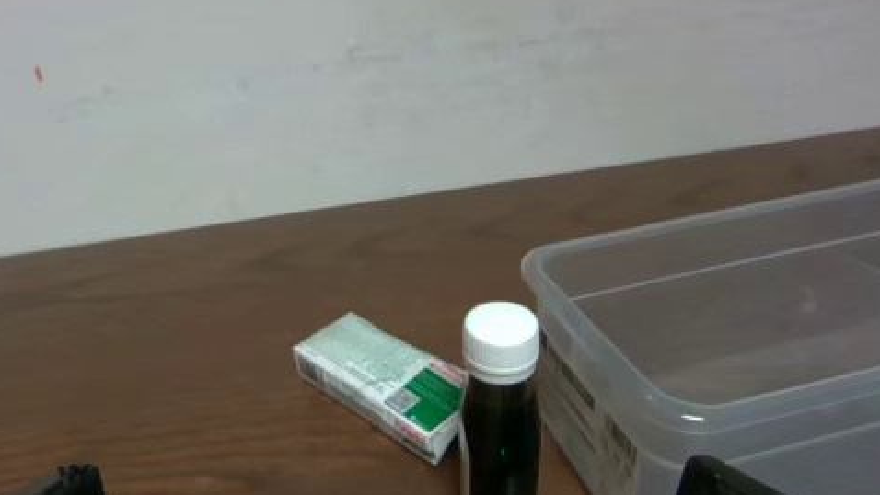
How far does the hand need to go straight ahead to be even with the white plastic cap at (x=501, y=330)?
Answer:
Depth-wise, along the approach, the white plastic cap at (x=501, y=330) lies in front of the fingers by 12.5 centimetres.
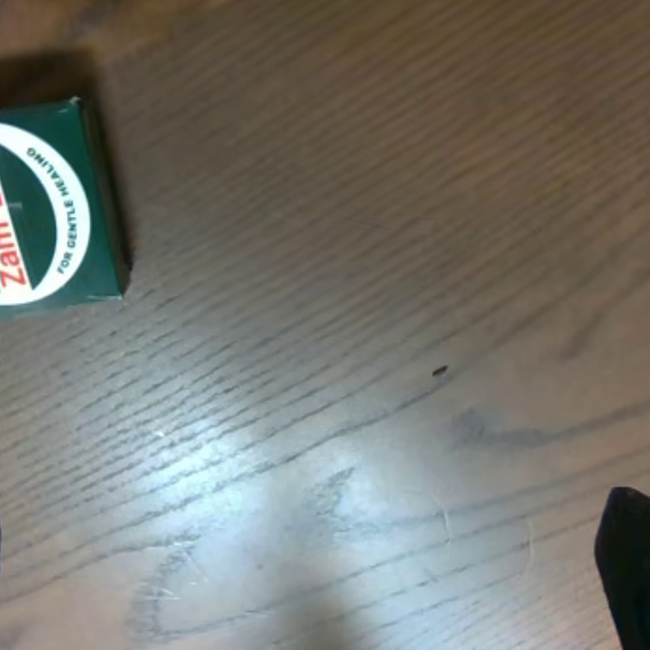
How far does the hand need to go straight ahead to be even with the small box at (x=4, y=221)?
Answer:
Depth-wise, along the approach, the small box at (x=4, y=221) lies in front of the fingers by 10.4 centimetres.
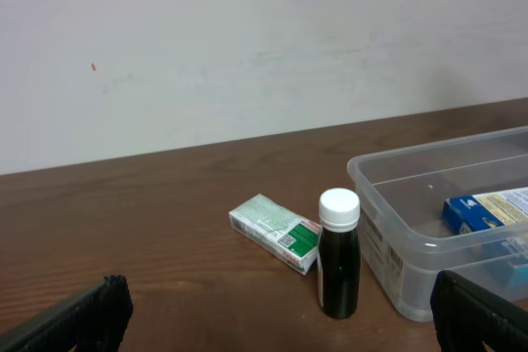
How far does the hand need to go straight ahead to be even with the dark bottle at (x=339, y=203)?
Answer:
Depth-wise, along the approach, the dark bottle at (x=339, y=203) lies in front of the fingers by 12.5 centimetres.
